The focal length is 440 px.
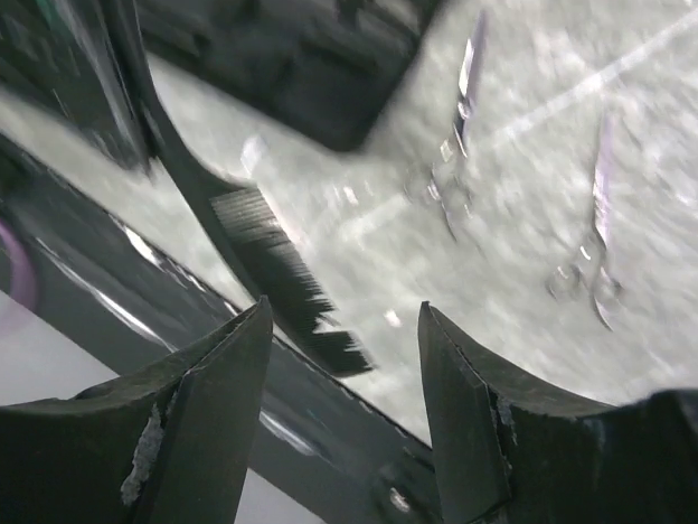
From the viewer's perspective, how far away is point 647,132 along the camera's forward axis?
318 mm

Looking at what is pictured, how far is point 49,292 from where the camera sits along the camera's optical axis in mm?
394

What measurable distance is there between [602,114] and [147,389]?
1.167 ft

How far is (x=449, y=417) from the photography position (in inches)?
3.75

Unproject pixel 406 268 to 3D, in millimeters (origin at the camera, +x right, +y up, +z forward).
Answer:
(47, -5, 356)

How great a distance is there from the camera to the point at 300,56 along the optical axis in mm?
322

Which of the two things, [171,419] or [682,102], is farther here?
[682,102]

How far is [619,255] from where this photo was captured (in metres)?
0.334

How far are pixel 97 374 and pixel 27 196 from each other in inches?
6.63

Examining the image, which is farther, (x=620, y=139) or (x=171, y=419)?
(x=620, y=139)

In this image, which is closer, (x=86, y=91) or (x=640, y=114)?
(x=86, y=91)

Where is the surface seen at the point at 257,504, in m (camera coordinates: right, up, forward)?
(-0.084, -0.223, 0.403)

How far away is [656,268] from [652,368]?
8.2 centimetres

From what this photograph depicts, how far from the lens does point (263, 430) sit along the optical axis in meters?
0.389

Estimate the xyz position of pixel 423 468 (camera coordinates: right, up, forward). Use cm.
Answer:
(6.4, -17.7, 37.5)

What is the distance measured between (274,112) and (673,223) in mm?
312

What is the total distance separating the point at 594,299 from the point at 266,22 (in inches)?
12.91

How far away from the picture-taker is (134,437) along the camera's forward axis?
0.062 meters

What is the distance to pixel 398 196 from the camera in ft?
1.141

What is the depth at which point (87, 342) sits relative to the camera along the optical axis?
0.397 m

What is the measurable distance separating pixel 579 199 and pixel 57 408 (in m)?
0.353

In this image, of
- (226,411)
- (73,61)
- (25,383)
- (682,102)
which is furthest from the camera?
(25,383)

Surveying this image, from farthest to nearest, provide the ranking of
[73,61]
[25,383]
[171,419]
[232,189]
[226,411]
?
[25,383] → [232,189] → [73,61] → [226,411] → [171,419]
